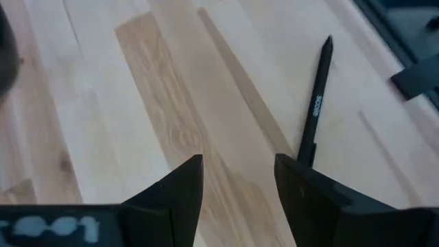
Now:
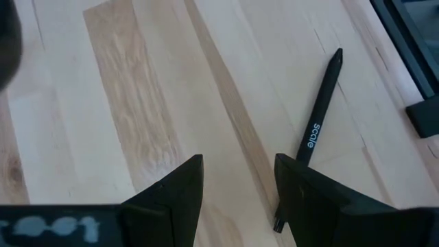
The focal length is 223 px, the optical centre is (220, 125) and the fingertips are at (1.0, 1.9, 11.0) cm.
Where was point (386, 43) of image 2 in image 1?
[368, 29]
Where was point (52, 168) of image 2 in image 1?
[96, 158]
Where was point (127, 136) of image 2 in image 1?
[160, 125]
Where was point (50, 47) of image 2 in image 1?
[87, 59]
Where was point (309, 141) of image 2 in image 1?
[314, 111]
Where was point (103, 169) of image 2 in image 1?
[141, 153]
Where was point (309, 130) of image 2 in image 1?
[312, 102]
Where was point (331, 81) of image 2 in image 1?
[326, 61]
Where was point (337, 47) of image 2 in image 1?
[328, 34]
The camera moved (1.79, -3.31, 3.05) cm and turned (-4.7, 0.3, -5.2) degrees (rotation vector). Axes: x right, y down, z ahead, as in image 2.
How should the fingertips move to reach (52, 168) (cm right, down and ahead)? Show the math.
In image 1: (96, 158)
Lens distortion: small
Corrected for the turn = (96, 158) rotated by (4.7, -0.3, 5.2) degrees = (94, 128)
Disparity in x = 94 - 52 = 42 px
Pixels from centre = 94 - 220 = -126 px
Depth = (focal length * move right - pixels from centre * move ahead) / disparity = (223 * 1.79 - (-126) * 3.05) / 42 = (399.17 - (-384.3)) / 42 = 783.47 / 42 = 18.7 cm
Right of the camera ~ -14.4 cm
Down from the camera ~ 3.6 cm
From the fingertips = (right, down, depth) - fingertips = (-14.4, 3.6, 18.7) - (1.0, 1.9, 11.0) = (-15.4, 1.7, 7.7) cm
Is that point where the fingertips would close? no
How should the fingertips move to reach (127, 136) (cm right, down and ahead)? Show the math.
In image 1: (160, 125)
Lens distortion: small
Corrected for the turn = (160, 125) rotated by (4.7, -0.3, 5.2) degrees = (160, 101)
Disparity in y = 101 - 136 = -35 px
Pixels from centre = 101 - 125 = -24 px
Depth = (focal length * move down - pixels from centre * move ahead) / disparity = (223 * (-3.31) - (-24) * 3.05) / (-35) = (-738.13 - (-73.2)) / (-35) = -664.93 / (-35) = 19.0 cm
Right of the camera = (x - centre x) * depth / focal length = (127 - 220) * 19.0 / 223 = -7.9 cm
Down from the camera = (y - centre y) * depth / focal length = (136 - 125) * 19.0 / 223 = 0.9 cm
From the fingertips = (right, down, depth) - fingertips = (-7.9, 0.9, 19.0) - (1.0, 1.9, 11.0) = (-8.9, -1.0, 8.0) cm
Is that point where the fingertips would close? no
